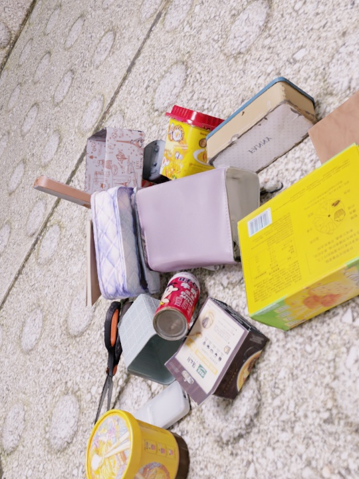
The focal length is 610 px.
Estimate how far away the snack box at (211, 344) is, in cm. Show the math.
Endpoints: (243, 317), (191, 399)
Actual size ≈ 13.9 cm
Apparent size = sqrt((243 - 191)^2 + (399 - 317)^2) = 97 px
Depth = focal length * actual size / apparent size = 610 * 13.9 / 97 = 87.4 cm
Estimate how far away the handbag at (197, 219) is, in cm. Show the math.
Endpoints: (136, 205), (259, 205)
Actual size ≈ 19.5 cm
Apparent size = 259 - 136 = 123 px
Depth = focal length * actual size / apparent size = 610 * 19.5 / 123 = 96.7 cm
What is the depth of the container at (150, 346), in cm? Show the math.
Endpoints: (150, 295), (150, 381)
Actual size ≈ 13.8 cm
Apparent size = 381 - 295 = 86 px
Depth = focal length * actual size / apparent size = 610 * 13.8 / 86 = 97.9 cm
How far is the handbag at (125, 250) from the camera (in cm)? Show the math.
Endpoints: (113, 186), (132, 297)
Actual size ≈ 19.4 cm
Apparent size = sqrt((132 - 113)^2 + (297 - 186)^2) = 113 px
Depth = focal length * actual size / apparent size = 610 * 19.4 / 113 = 104.7 cm
